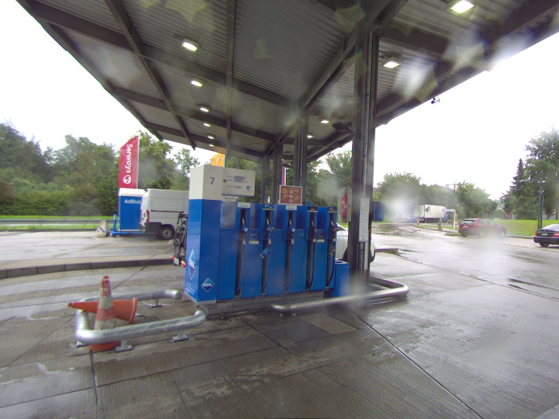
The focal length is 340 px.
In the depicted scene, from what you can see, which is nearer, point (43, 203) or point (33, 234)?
point (33, 234)

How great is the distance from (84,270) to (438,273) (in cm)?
832

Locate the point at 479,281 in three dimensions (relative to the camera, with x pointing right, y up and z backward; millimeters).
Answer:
(4332, -1509, -7164)

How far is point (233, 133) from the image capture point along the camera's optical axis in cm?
1978

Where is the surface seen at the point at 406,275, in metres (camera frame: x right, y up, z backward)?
(3.01, -1.50, -7.95)

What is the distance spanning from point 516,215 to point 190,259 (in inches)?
2012

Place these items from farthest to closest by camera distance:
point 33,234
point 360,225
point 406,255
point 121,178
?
point 121,178, point 33,234, point 406,255, point 360,225

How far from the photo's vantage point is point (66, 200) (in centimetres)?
3998

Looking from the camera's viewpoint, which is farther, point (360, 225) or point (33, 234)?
point (33, 234)

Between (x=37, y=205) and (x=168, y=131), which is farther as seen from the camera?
(x=37, y=205)

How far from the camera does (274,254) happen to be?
17.1ft

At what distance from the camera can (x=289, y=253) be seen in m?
5.23

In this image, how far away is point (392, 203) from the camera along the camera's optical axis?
73492 millimetres

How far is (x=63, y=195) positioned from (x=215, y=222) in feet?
142

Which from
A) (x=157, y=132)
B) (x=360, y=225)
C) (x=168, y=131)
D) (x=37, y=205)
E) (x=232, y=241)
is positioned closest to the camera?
(x=232, y=241)

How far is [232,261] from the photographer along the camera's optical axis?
4.88 m

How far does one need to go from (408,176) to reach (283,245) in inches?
3069

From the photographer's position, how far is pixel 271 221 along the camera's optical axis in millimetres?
5564

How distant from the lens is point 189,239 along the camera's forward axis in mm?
4751

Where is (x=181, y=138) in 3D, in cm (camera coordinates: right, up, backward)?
(-670, 473, -2429)

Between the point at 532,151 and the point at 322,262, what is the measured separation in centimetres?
5832

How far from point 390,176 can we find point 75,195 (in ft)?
198

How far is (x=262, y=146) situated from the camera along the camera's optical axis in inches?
862
